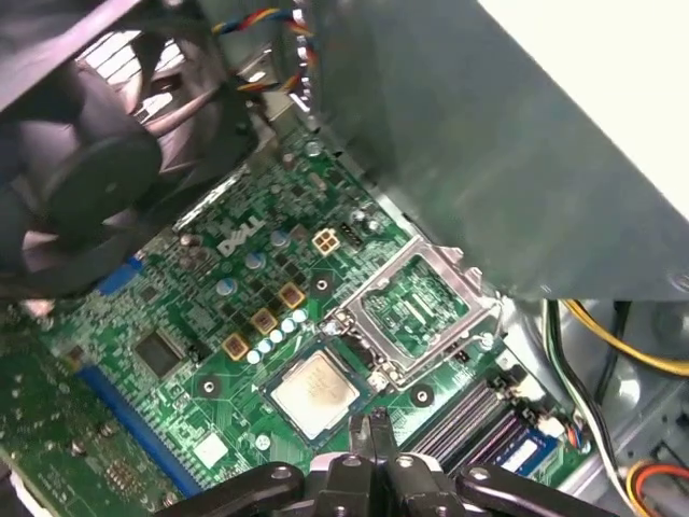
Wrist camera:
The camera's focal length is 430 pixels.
In this photo, of pixel column 356, row 357 and pixel column 441, row 58, the more distant one is pixel column 356, row 357.
Measured from the camera, pixel column 258, row 347 is twenty-one centimetres away.
In camera coordinates, pixel column 263, row 379 has a depth of twenty-one centimetres.
Between pixel column 474, row 35 and pixel column 55, row 462, the lens is nearest to pixel column 474, row 35.
Looking through the camera, pixel column 218, row 418 is about twenty-one centimetres away.
